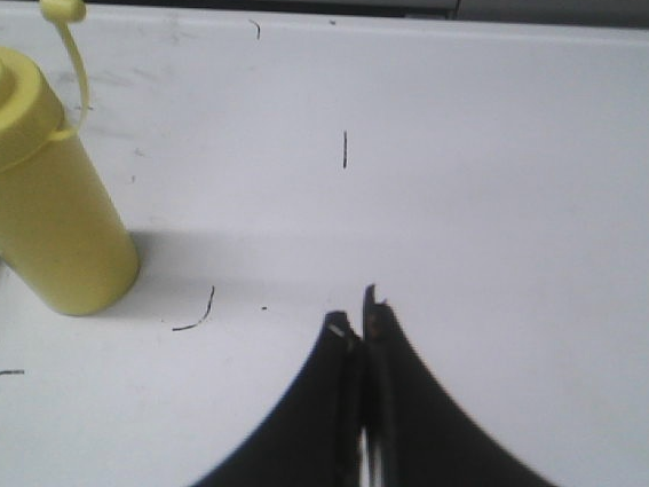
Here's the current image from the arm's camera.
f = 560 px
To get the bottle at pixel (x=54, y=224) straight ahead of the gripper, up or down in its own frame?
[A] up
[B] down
[B]
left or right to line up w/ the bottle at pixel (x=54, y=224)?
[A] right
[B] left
[B]
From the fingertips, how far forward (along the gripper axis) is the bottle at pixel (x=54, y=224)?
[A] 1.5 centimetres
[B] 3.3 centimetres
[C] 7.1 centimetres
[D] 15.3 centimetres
[D]
